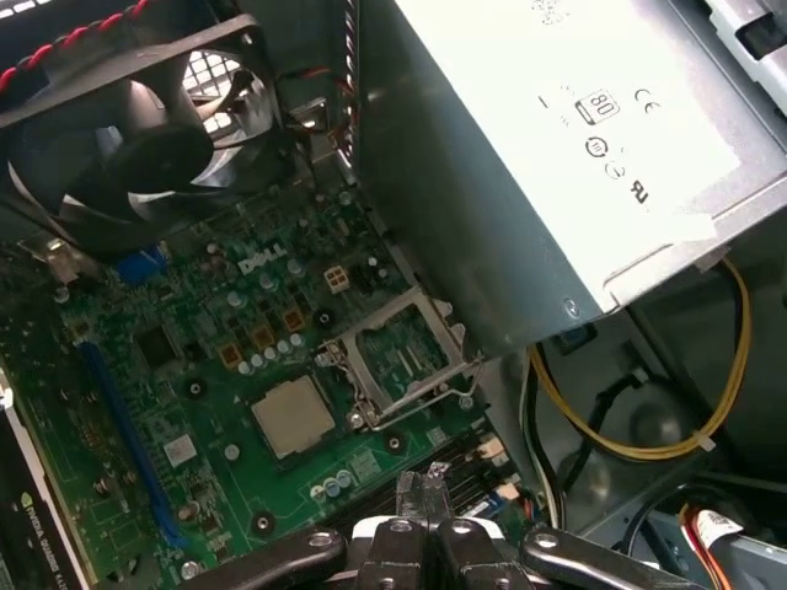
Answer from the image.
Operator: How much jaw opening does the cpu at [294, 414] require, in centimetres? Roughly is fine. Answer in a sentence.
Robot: The cpu at [294, 414] measures 3 centimetres across.
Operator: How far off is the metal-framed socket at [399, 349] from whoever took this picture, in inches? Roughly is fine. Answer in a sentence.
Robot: The camera sees the metal-framed socket at [399, 349] at a depth of 10 inches.
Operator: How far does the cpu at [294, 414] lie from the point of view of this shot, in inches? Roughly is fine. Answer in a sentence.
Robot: The depth of the cpu at [294, 414] is 10 inches.
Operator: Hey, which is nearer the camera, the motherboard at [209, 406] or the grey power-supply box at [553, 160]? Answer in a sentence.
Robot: Of the motherboard at [209, 406] and the grey power-supply box at [553, 160], the lower depth value goes to the grey power-supply box.
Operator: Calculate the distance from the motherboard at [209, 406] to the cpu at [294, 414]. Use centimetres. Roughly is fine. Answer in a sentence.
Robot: The vector from the motherboard at [209, 406] to the cpu at [294, 414] has a length of 4 centimetres.
